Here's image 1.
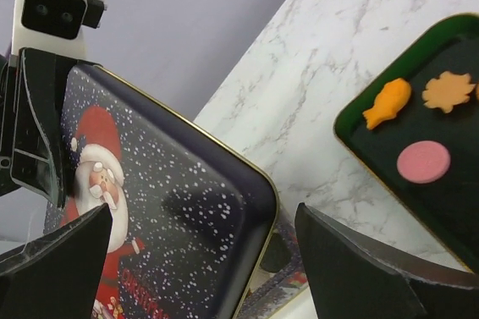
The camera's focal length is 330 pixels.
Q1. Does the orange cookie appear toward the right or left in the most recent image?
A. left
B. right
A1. B.

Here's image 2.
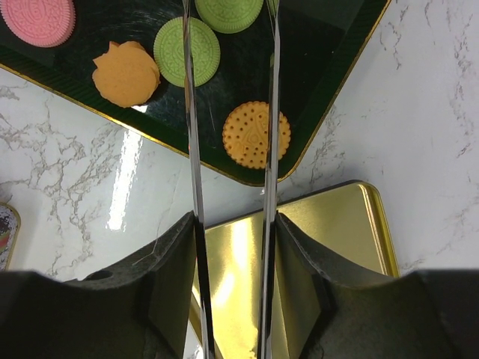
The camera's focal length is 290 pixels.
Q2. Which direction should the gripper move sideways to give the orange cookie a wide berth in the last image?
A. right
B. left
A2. A.

